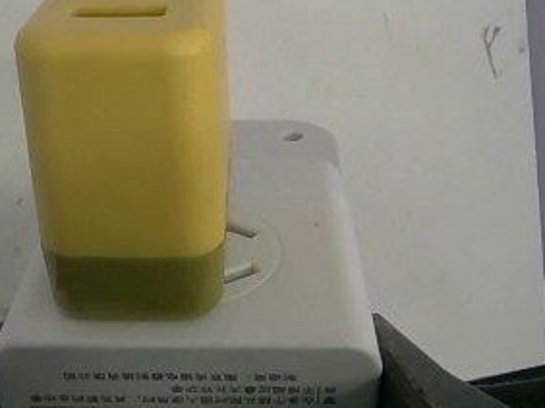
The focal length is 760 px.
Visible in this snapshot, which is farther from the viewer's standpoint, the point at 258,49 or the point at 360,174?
the point at 360,174

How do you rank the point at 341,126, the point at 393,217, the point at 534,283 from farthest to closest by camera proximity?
the point at 534,283, the point at 393,217, the point at 341,126

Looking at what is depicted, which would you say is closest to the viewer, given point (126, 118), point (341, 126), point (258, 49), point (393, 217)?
point (126, 118)

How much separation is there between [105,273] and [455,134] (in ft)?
1.677

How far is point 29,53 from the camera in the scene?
93 mm

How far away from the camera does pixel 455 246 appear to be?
0.576 m

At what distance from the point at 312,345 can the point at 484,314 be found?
529 mm

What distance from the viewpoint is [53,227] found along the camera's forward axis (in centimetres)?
10.5

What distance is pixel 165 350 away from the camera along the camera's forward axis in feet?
0.356

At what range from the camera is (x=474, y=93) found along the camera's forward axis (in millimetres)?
619

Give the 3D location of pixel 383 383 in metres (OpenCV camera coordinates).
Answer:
(0.017, 0.027, 0.115)

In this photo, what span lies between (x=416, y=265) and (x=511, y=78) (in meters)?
0.250

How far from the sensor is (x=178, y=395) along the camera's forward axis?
0.112 m

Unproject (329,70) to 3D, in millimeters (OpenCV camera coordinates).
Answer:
(34, -81, 459)

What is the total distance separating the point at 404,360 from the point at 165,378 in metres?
0.036

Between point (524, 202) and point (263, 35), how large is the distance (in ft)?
1.235

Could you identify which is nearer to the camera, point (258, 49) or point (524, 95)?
point (258, 49)

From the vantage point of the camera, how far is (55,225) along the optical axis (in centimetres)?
10.4

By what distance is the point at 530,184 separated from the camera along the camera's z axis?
704 mm

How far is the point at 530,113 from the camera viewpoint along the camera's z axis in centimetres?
71.4

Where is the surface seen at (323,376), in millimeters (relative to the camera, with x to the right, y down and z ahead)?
(7, 25, 112)

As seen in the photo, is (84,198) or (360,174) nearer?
(84,198)

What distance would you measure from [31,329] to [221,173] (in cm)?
3.6
